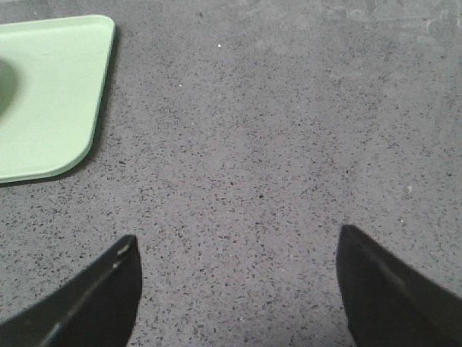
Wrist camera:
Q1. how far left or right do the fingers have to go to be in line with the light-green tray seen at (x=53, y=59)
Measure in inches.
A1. 8.5 inches left

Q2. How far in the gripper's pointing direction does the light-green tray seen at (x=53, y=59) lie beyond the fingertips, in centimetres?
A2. 34.7 centimetres

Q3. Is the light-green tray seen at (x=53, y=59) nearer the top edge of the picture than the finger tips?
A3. yes

